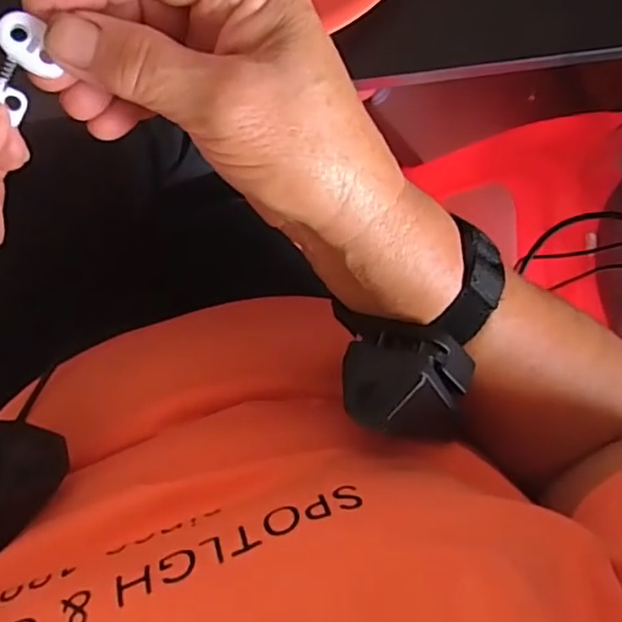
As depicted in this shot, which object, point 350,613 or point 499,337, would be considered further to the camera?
point 499,337

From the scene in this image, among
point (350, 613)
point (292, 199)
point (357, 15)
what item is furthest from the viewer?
point (357, 15)

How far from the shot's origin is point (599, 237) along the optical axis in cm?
58.2

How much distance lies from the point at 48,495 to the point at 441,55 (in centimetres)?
28.2

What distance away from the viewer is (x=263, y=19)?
193 mm

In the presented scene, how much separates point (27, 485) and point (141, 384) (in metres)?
0.082

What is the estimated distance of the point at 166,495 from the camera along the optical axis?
240mm

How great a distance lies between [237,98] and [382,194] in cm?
6.1

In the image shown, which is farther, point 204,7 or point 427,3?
point 427,3

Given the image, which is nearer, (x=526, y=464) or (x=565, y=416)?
(x=565, y=416)

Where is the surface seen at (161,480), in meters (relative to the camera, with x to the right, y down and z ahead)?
(-0.057, 0.064, 0.250)

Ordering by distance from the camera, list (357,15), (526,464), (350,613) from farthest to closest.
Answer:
(526,464) > (357,15) > (350,613)

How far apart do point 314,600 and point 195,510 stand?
60 millimetres

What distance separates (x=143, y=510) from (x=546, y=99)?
104.3cm

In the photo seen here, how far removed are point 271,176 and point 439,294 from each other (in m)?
0.083

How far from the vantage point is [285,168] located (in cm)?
20.0

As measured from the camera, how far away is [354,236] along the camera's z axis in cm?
22.2

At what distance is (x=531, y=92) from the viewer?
1.062 meters

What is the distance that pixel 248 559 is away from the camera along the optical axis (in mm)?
201

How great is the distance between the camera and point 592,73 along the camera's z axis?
1.018m

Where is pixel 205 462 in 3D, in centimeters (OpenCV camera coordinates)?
(-4.1, 5.9, 25.5)

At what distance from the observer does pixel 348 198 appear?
212 mm

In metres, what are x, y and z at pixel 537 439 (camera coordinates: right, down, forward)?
(0.104, 0.058, 0.299)
